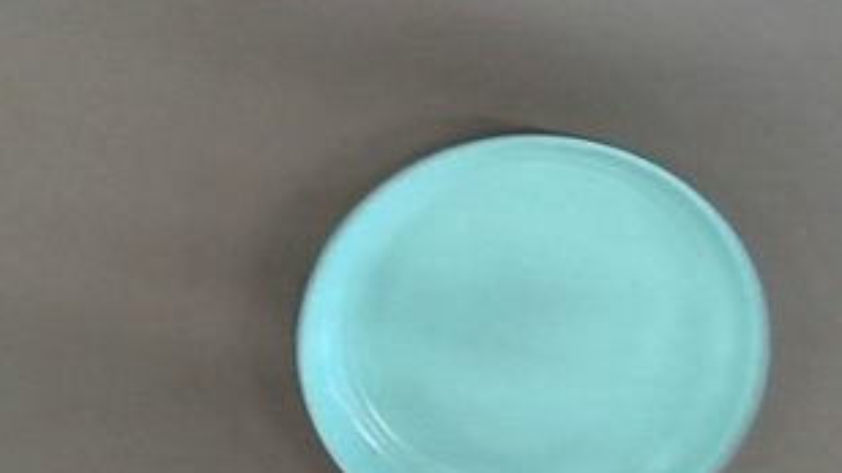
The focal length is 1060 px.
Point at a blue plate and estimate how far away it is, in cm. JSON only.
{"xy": [534, 321], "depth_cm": 47.1}
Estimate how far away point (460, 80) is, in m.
0.44
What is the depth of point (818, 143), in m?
0.44
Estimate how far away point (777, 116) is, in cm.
43.6
